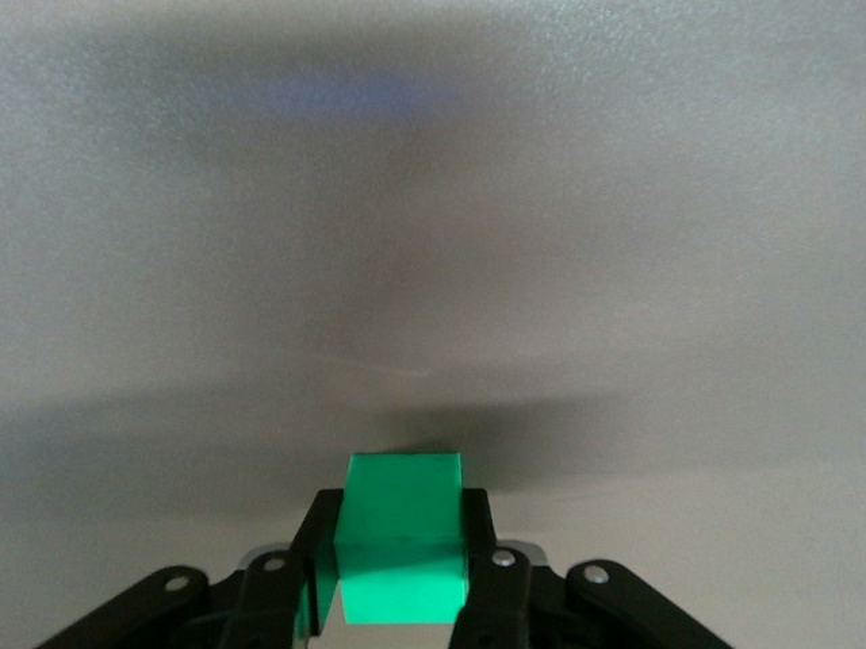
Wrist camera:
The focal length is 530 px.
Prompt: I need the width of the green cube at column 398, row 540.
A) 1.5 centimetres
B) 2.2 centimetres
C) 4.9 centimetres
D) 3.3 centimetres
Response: D

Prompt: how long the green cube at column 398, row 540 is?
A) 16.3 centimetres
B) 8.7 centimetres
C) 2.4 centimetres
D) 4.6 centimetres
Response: D

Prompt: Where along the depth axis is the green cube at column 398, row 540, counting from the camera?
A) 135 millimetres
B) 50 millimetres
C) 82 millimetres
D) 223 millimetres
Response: A

